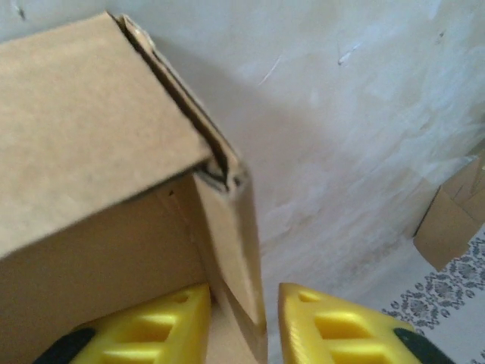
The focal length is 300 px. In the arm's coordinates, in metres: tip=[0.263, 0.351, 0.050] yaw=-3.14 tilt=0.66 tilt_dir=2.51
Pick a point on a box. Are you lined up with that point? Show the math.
Box: pixel (147, 240)
Where the gripper would land if lowered vertically: (196, 223)
Error right in the image ≈ -0.019 m
Error up in the image ≈ 0.000 m
Image right, in the arm's axes = (cos(yaw), sin(yaw)) = (cos(-3.14), sin(-3.14)) = (-1.000, -0.002)
Image up, in the arm's axes = (-sin(yaw), cos(yaw)) = (0.002, -1.000)
Move = error right × image right + error up × image up = -0.019 × (-1.000, -0.002) + 0.000 × (0.002, -1.000) = (0.019, 0.000) m
Goal = tip + move = (0.263, 0.351) + (0.019, 0.000) = (0.282, 0.351) m
Distance to move = √(0.019² + 0.000²) = 0.019 m
Lined up (within 0.02 m)? 0.019 < 0.02, so yes
